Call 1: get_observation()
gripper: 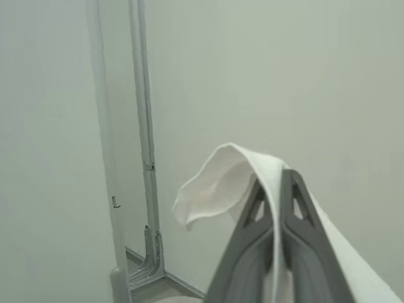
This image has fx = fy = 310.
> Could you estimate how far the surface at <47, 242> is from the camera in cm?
86.5
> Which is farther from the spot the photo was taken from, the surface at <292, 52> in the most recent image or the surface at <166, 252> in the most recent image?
surface at <166, 252> in the most recent image
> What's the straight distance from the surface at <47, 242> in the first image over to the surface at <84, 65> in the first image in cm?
45.5
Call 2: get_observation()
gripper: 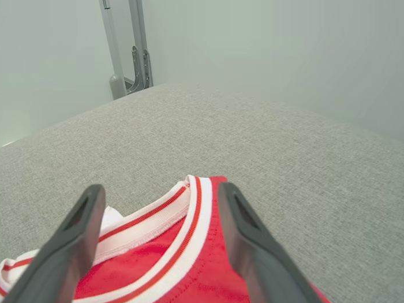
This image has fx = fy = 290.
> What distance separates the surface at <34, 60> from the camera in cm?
66.8
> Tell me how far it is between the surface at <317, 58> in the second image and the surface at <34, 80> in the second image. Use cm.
67.4
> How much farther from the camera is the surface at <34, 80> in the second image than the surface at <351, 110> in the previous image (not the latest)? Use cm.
11.0
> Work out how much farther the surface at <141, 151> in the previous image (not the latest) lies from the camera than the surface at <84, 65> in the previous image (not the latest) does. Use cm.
30.1
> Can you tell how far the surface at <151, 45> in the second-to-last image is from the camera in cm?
108.6
